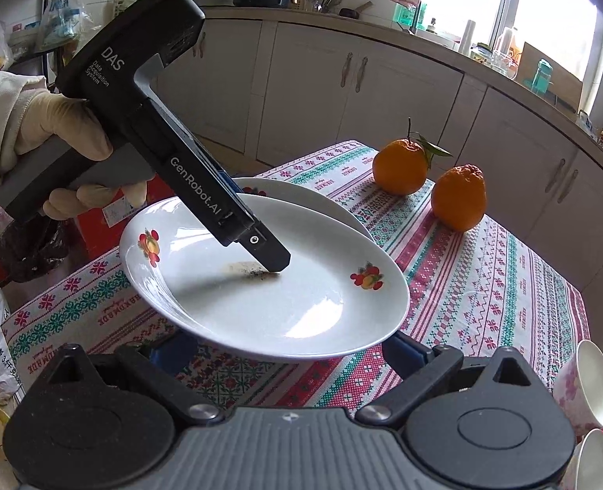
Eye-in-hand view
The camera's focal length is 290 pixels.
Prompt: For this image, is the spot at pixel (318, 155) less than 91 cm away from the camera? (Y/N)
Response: Y

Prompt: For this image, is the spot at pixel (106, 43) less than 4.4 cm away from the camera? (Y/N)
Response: N

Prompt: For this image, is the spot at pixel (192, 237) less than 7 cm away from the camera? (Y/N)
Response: N

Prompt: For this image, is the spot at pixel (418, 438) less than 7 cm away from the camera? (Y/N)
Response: Y

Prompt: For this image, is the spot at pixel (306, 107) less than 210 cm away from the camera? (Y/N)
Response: Y

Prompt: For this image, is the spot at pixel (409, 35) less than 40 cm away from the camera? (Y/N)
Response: N

